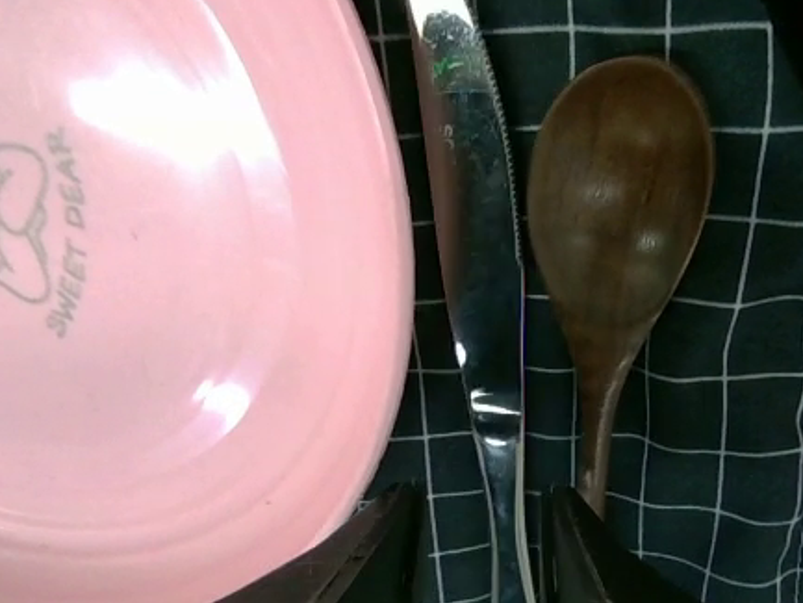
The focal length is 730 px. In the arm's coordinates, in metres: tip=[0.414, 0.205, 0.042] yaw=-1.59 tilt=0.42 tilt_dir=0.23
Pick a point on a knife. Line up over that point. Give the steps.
Knife: pixel (470, 173)
Going straight down, the gripper lands at: (490, 466)
Error right in the picture ~ -0.002 m
Error up in the picture ~ 0.064 m
Picture right, in the arm's axes = (cos(yaw), sin(yaw)) = (cos(-1.59), sin(-1.59)) = (-0.019, -1.000)
Picture up, in the arm's axes = (-sin(yaw), cos(yaw)) = (1.000, -0.019)
Move = error right * picture right + error up * picture up = -0.002 * (-0.019, -1.000) + 0.064 * (1.000, -0.019) = (0.064, 0.001) m
New position = tip + move = (0.414, 0.205) + (0.064, 0.001) = (0.478, 0.206) m
Length of the move = sqrt(0.064**2 + 0.001**2) = 0.064 m
Lined up before moving (within 0.02 m)? 0.064 >= 0.02, so no
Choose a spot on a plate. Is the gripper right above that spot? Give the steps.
Plate: pixel (156, 264)
Going straight down, the gripper lands at: (490, 466)
Error right in the picture ~ -0.070 m
Error up in the picture ~ 0.044 m
Picture right, in the arm's axes = (cos(yaw), sin(yaw)) = (cos(-1.59), sin(-1.59)) = (-0.019, -1.000)
Picture up, in the arm's axes = (-sin(yaw), cos(yaw)) = (1.000, -0.019)
Move = error right * picture right + error up * picture up = -0.070 * (-0.019, -1.000) + 0.044 * (1.000, -0.019) = (0.045, 0.069) m
New position = tip + move = (0.414, 0.205) + (0.045, 0.069) = (0.459, 0.274) m
Length of the move = sqrt(0.045**2 + 0.069**2) = 0.082 m
Lined up (within 0.02 m)? 0.082 >= 0.02, so no
